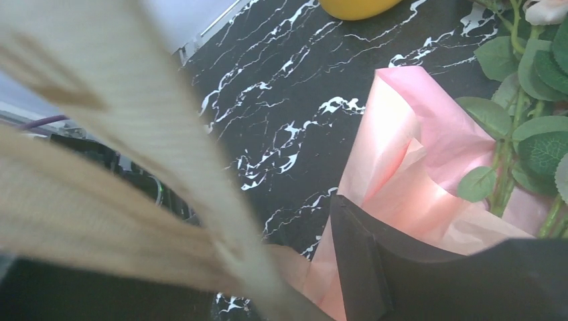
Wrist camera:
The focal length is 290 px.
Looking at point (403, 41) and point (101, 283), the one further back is point (403, 41).
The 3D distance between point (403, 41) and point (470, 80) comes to 0.08m.
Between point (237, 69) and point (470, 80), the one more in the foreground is point (470, 80).
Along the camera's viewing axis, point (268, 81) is 0.36m out.
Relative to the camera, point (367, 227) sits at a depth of 0.10m.
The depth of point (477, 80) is 0.23m.
